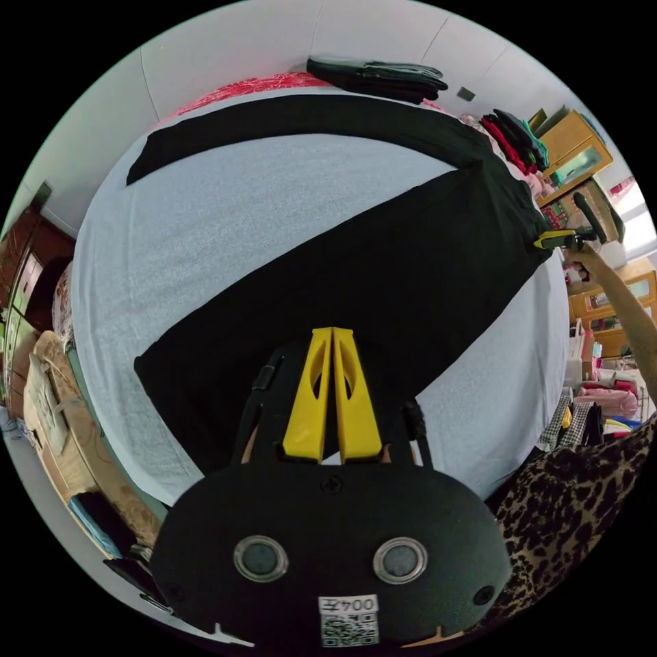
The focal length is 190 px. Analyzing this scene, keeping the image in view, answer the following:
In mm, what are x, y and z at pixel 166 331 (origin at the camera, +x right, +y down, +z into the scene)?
(-191, -3, 175)

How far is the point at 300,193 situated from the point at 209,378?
0.265 m

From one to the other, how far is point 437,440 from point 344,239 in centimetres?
30.3

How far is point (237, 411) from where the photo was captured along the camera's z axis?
0.603 feet

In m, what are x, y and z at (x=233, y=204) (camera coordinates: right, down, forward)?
(-0.132, -0.177, 0.207)

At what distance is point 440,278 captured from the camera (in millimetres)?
236

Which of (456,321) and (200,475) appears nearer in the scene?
(200,475)

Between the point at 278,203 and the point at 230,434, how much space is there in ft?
0.957

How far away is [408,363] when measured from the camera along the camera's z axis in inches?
8.69

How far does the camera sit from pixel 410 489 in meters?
0.043

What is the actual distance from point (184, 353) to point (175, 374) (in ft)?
0.090

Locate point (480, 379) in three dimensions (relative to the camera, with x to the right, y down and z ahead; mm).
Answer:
(239, 72, 245)

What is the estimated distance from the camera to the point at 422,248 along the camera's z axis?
0.772ft

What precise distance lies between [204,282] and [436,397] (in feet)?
1.074

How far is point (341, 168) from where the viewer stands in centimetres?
24.3

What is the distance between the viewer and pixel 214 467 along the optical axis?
171mm

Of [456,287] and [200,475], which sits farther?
[456,287]

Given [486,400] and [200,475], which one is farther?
[486,400]

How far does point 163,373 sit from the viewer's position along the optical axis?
16.7 cm

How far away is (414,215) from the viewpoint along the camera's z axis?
240mm

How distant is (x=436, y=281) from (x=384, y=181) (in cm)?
19.1
